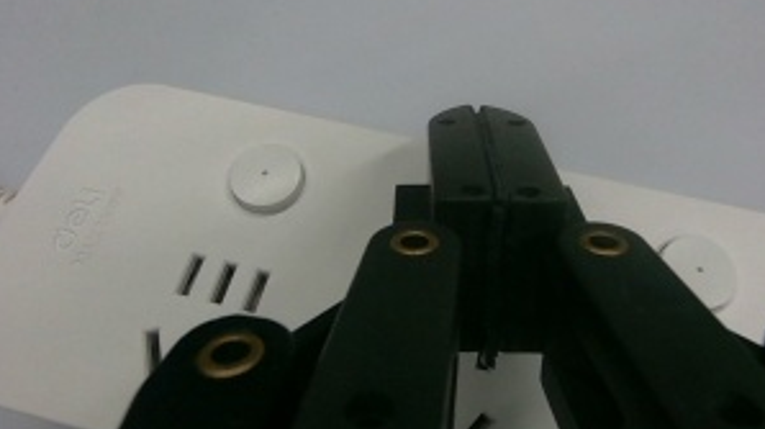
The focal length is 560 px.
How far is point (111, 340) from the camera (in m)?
0.096
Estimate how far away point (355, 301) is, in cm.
6.5
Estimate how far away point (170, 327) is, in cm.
9.7
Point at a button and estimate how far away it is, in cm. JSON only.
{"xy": [268, 175], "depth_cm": 11.0}
